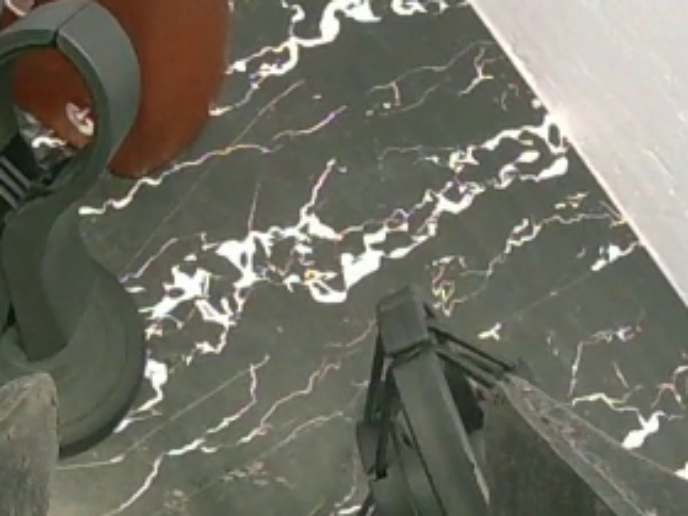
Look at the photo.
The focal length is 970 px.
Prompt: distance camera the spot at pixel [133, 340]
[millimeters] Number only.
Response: 475

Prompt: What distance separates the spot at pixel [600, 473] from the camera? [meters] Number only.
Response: 0.104

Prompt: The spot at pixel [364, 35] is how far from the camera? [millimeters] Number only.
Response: 618

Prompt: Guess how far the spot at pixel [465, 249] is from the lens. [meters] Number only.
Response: 0.575

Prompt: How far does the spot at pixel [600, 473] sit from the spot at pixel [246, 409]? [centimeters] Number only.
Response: 39.8

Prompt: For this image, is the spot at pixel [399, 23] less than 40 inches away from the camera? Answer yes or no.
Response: yes

